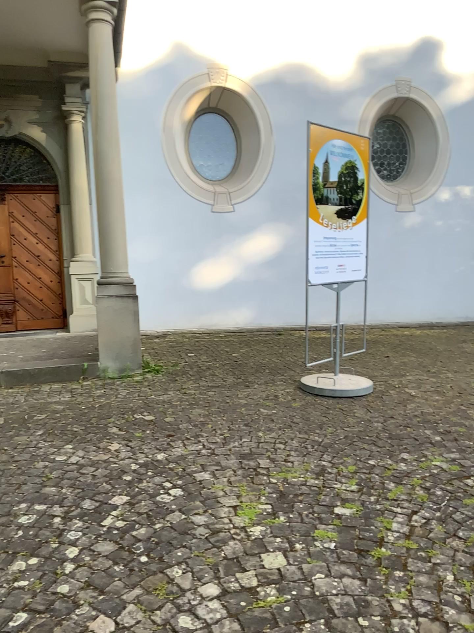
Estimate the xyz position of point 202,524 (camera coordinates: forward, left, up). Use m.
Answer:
(2.38, 0.15, -0.97)

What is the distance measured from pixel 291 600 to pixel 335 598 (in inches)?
6.4

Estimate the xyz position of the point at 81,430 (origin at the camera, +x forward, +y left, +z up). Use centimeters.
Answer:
(359, 106, -83)

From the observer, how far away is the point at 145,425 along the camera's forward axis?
368 centimetres

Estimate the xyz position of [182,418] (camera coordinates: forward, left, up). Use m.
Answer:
(3.84, 0.39, -0.79)

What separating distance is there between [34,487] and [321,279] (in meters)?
2.89

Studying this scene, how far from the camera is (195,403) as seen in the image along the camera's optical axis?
13.8 ft

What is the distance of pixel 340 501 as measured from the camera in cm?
259

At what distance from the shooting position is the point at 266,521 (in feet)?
7.89

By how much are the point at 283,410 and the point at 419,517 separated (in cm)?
166

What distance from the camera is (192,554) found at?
84.9 inches

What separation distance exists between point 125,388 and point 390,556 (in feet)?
9.86

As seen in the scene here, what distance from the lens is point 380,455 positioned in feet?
10.4

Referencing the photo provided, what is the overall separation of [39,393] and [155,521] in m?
2.59

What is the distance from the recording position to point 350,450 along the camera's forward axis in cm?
326

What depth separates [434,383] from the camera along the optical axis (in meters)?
4.73

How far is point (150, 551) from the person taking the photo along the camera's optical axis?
217cm
